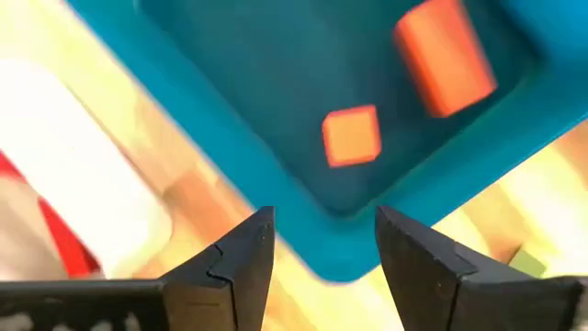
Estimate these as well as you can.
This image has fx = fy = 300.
Work out where to send the fingers, relative to themselves, to reach the blue bin at <230, 63>. (Unit: centimeters)
left by 6.0 cm / up by 5.0 cm / forward by 13.2 cm
